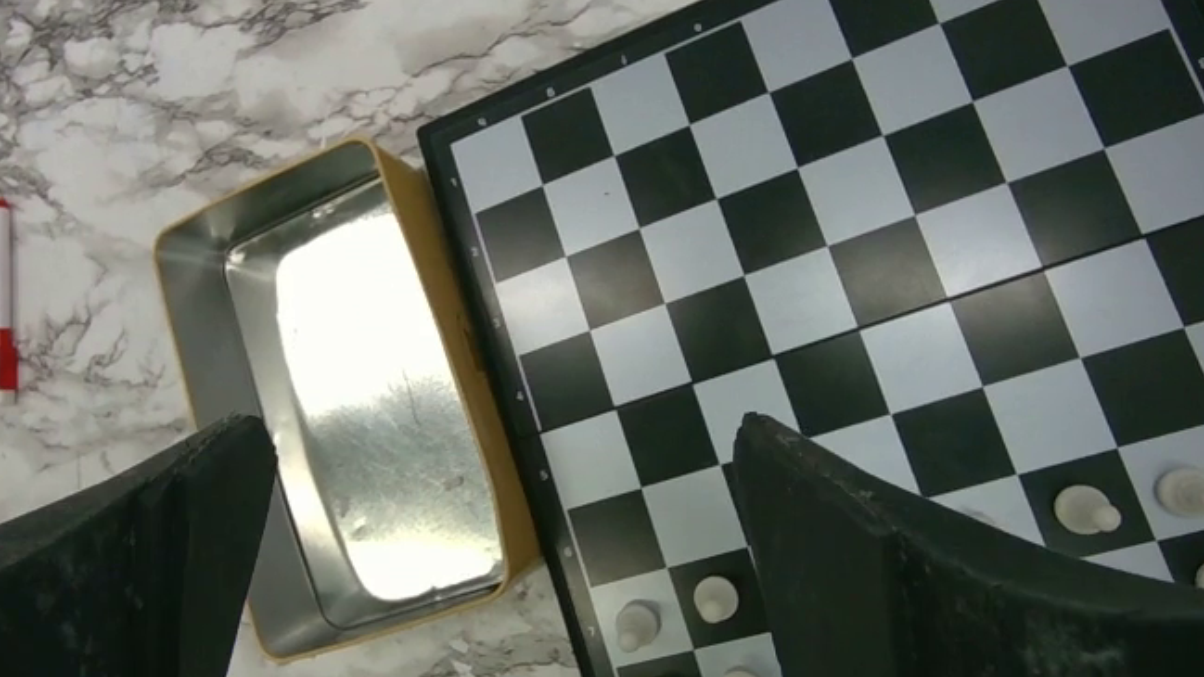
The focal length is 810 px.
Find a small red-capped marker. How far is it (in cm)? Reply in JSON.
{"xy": [0, 362], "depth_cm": 42.9}
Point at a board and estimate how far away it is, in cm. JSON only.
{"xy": [891, 210], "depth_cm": 29.1}
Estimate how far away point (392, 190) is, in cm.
31.8
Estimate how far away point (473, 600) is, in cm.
30.0
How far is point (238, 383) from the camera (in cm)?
37.1
